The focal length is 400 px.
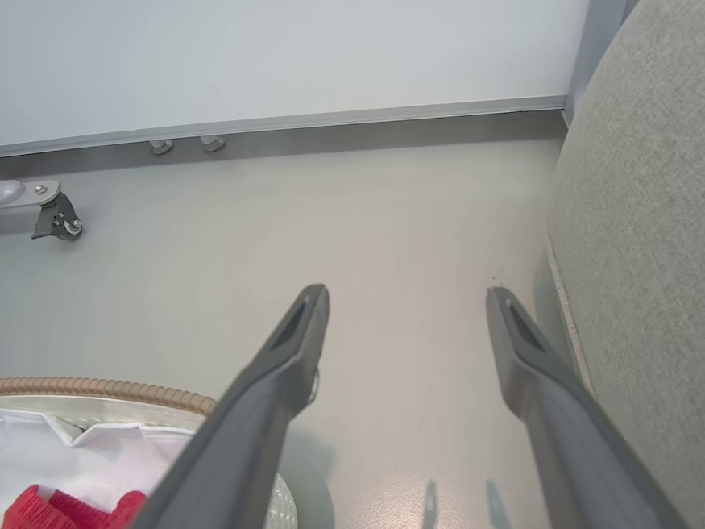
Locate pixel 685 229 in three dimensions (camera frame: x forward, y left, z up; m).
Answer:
(0.147, -0.136, 0.014)

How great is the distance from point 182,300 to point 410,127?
42.5cm

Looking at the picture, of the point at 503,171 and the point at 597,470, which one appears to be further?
the point at 503,171

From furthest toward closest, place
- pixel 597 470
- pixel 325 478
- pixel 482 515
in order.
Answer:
pixel 325 478
pixel 482 515
pixel 597 470

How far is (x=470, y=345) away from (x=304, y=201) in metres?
0.31

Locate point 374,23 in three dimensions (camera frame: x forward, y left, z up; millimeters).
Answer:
(463, -26, 284)

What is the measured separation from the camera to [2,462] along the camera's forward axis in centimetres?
32.1

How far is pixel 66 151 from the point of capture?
0.78 meters

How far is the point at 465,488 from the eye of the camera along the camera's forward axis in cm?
32.8

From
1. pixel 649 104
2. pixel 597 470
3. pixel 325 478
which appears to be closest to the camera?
pixel 597 470

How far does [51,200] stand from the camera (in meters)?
0.58

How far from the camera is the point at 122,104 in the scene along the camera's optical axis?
0.59 m

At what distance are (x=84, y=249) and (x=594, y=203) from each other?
0.65 metres

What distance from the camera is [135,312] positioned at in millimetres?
514

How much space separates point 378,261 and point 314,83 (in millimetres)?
254

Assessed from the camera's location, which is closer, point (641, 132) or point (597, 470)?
point (597, 470)

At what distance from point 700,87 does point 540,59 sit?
38.2 cm

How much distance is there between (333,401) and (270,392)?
337 millimetres

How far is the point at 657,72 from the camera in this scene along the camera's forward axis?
0.574 feet

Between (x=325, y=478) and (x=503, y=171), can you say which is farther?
(x=503, y=171)

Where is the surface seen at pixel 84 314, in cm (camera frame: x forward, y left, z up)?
(52.8, 33.8, -6.3)

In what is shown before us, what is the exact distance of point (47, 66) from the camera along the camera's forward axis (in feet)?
1.80

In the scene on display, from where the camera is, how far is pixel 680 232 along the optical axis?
15.0 cm
